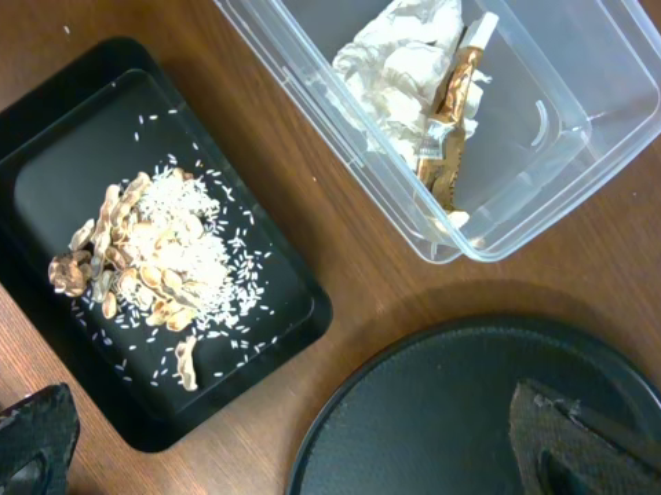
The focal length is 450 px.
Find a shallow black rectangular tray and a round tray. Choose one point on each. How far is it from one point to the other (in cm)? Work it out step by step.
Shallow black rectangular tray: at (22, 178), depth ≈ 35.8 cm
Round tray: at (408, 433), depth ≈ 38.6 cm
Offset in the image plane ≈ 38.5 cm
Depth offset = 38.6 - 35.8 = 2.8 cm
Total distance = sqrt(offset in the image plane^2 + depth offset^2) = sqrt(38.5^2 + 2.8^2) = 38.6 cm
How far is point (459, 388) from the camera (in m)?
0.39
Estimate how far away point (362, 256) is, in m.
0.38
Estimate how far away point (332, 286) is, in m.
0.38
